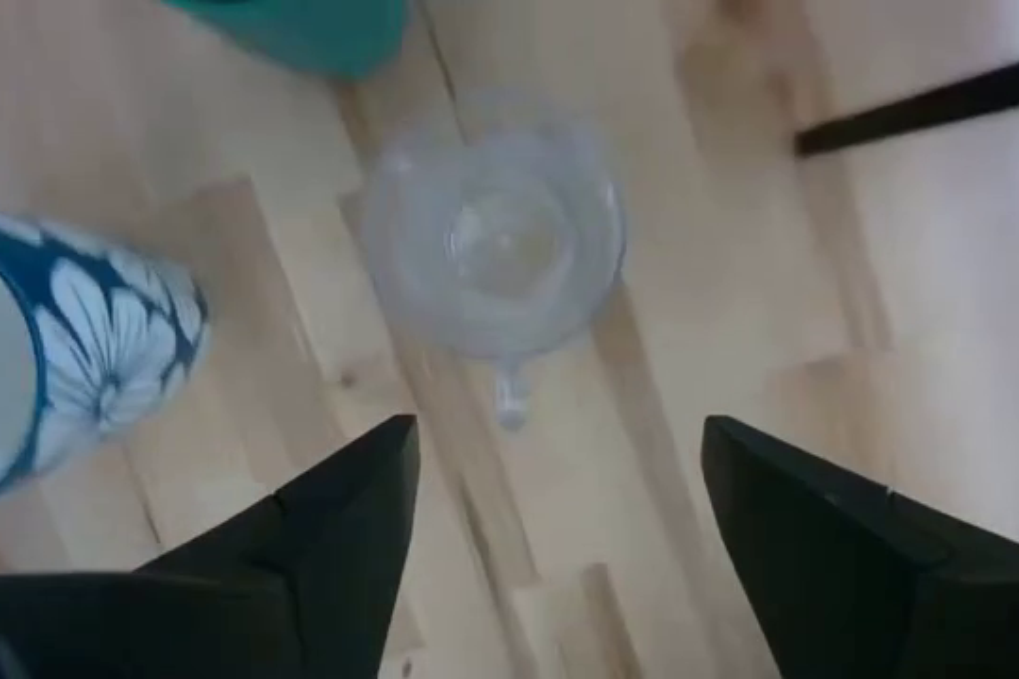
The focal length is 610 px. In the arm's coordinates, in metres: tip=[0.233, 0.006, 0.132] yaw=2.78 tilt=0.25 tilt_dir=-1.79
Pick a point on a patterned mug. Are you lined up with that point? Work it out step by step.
Patterned mug: at (63, 336)
Going straight down, the gripper lands at: (558, 344)
Gap right in the image ≈ -0.129 m
Gap up in the image ≈ 0.014 m
Image right, in the arm's axes = (cos(yaw), sin(yaw)) = (cos(2.78), sin(2.78)) = (-0.935, 0.354)
Image up, in the arm's axes = (-sin(yaw), cos(yaw)) = (-0.354, -0.935)
Move = gap right * image right + gap up * image up = -0.129 * (-0.935, 0.354) + 0.014 * (-0.354, -0.935) = (0.116, -0.059) m
Goal = tip + move = (0.233, 0.006) + (0.116, -0.059) = (0.349, -0.053) m
Length of the move = sqrt(0.116^2 + (-0.059)^2) = 0.130 m
Lined up (within 0.02 m)? 0.130 >= 0.02, so no
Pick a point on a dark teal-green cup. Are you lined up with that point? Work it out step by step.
Dark teal-green cup: at (327, 36)
Going straight down, the gripper lands at: (558, 344)
Gap right in the image ≈ -0.068 m
Gap up in the image ≈ 0.098 m
Image right, in the arm's axes = (cos(yaw), sin(yaw)) = (cos(2.78), sin(2.78)) = (-0.935, 0.354)
Image up, in the arm's axes = (-sin(yaw), cos(yaw)) = (-0.354, -0.935)
Move = gap right * image right + gap up * image up = -0.068 * (-0.935, 0.354) + 0.098 * (-0.354, -0.935) = (0.029, -0.116) m
Goal = tip + move = (0.233, 0.006) + (0.029, -0.116) = (0.262, -0.110) m
Length of the move = sqrt(0.029^2 + (-0.116)^2) = 0.120 m
Lined up (within 0.02 m)? 0.120 >= 0.02, so no
